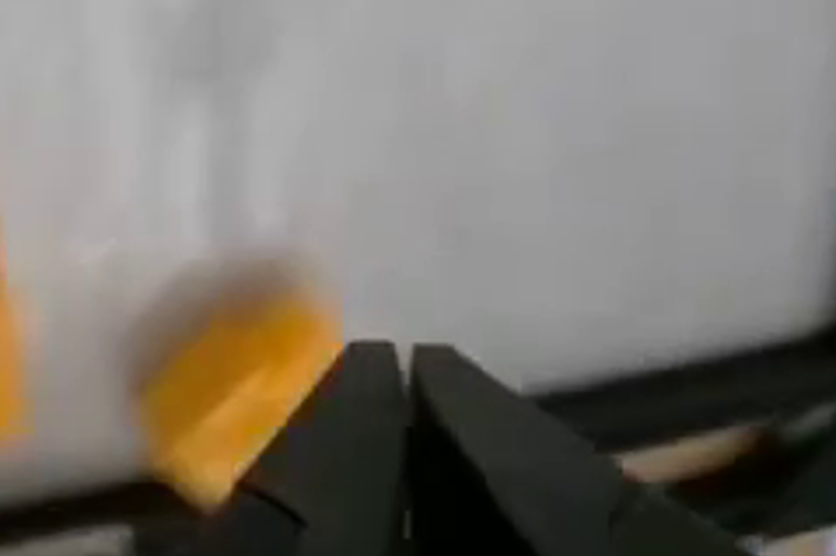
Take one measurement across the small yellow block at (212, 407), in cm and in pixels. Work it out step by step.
Physical size ≈ 6.4 cm
Opposite edges: (158, 474), (303, 299)
Size in pixels = √((303 - 158)² + (474 - 299)²) = 227 px
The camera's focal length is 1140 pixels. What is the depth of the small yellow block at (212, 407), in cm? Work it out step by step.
Distance = focal length · physical size / size in pixels = 1140 · 6.4 / 227 = 32.1 cm
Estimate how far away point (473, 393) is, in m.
0.092
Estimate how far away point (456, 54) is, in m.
0.322
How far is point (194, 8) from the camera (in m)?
0.290
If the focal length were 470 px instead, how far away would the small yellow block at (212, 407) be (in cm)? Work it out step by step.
Distance = focal length · physical size / size in pixels = 470 · 6.4 / 227 = 13.3 cm
